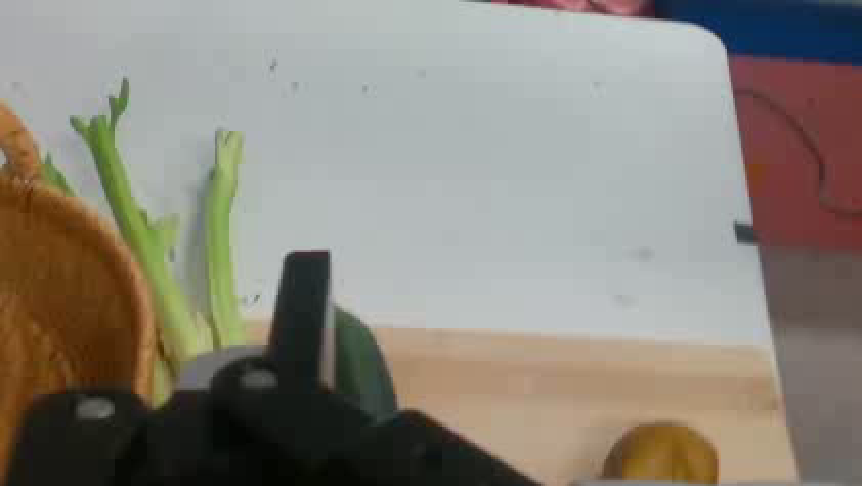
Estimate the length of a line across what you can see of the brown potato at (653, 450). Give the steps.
True size ~ 5.1 cm
Endpoints: (610, 448), (716, 455)
Size in the image = sqrt((716 - 610)**2 + (455 - 448)**2) = 106 px
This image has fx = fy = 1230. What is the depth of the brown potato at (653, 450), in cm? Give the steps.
Distance = focal length * true size / size in the image = 1230 * 5.1 / 106 = 59.2 cm
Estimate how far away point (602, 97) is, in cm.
85.6
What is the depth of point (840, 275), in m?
1.719
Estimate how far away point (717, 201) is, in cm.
79.4
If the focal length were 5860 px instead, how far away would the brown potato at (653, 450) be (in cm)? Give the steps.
Distance = focal length * true size / size in the image = 5860 * 5.1 / 106 = 281.9 cm
